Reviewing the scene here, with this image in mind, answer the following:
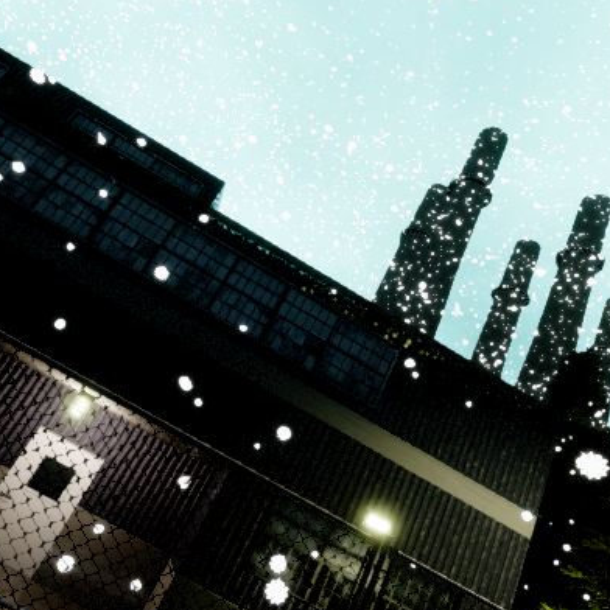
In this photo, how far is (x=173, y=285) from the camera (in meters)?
9.75

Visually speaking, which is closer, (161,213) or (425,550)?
(425,550)

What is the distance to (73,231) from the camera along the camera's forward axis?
9536 mm

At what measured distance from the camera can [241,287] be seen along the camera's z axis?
10.2 metres

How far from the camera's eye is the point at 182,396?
8.95 meters

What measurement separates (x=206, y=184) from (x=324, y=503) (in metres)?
9.13

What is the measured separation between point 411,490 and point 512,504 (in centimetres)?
224

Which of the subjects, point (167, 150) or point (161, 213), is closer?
point (161, 213)

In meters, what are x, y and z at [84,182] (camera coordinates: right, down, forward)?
(-4.46, -2.43, 9.93)

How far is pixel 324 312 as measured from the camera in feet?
34.4

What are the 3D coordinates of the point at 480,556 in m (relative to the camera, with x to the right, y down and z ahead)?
(3.35, 4.88, 9.55)

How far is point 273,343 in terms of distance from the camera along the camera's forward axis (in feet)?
32.6

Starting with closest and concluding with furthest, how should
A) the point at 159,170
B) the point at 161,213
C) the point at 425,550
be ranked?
the point at 425,550, the point at 161,213, the point at 159,170

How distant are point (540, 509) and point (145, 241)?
17797 mm

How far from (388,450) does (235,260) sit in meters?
4.90

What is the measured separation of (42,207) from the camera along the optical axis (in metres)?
9.51

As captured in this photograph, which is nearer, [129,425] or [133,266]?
[133,266]

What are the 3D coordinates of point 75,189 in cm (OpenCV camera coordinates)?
(-460, -229, 983)

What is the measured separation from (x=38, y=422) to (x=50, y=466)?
93 cm

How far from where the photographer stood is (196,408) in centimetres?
894

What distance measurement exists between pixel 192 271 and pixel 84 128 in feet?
22.0

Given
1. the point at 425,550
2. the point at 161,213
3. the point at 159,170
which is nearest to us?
the point at 425,550

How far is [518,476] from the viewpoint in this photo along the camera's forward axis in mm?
10353
